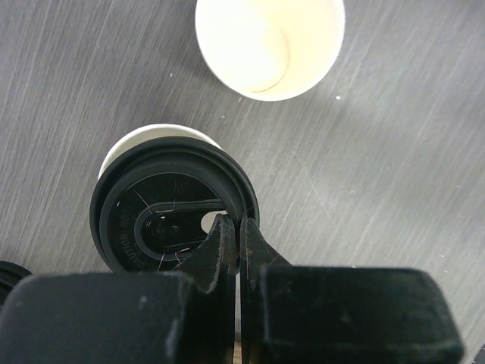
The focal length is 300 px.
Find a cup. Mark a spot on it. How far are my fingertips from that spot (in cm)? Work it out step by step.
Where the fingertips would meet: at (236, 220), depth: about 14.9 cm
Cup: at (268, 48), depth: about 25.8 cm
Ahead = object depth - fingertip depth = 25.8 - 14.9 = 10.9 cm
Right of the fingertips: about 2.6 cm
Down from the fingertips: about -13.5 cm
Distance = sqrt(ahead^2 + right^2 + down^2) = sqrt(10.9^2 + 2.6^2 + (-13.5)^2) = 17.5 cm
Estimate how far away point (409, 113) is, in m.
0.283
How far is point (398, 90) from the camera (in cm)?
27.8
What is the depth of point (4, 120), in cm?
25.7
